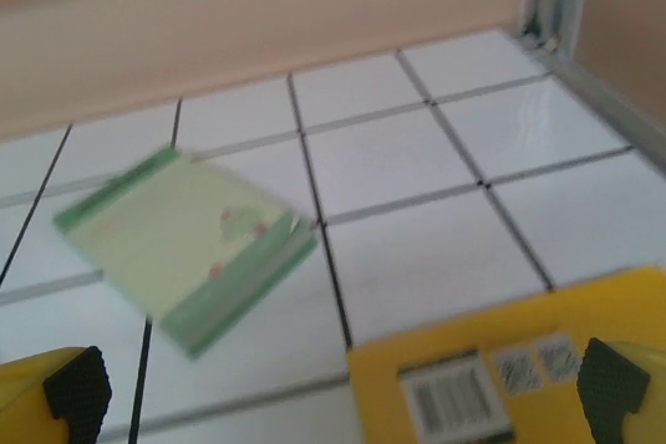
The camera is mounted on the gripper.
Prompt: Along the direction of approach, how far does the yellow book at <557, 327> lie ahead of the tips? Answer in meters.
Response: 0.09 meters

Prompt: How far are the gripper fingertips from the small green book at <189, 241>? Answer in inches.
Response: 8 inches

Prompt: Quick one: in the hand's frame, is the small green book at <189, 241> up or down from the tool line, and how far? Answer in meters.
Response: 0.08 meters down

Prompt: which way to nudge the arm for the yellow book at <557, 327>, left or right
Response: right

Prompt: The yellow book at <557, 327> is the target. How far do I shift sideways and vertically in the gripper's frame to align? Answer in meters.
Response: 0.09 meters right; 0.07 meters down

